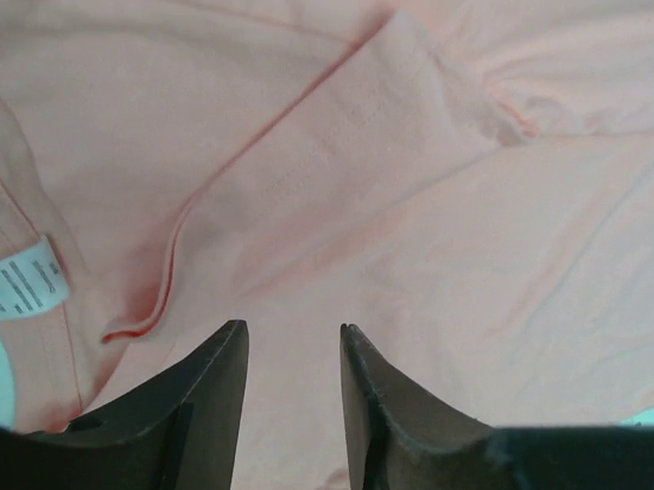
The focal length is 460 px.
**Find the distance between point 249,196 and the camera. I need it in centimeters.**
around 19.4 cm

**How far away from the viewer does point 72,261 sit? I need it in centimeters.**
around 18.3 cm

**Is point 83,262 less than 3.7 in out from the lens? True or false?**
false

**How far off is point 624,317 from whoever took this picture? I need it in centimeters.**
around 31.7 cm

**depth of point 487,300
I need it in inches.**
around 10.4 in

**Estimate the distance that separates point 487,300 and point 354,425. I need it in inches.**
around 7.2 in

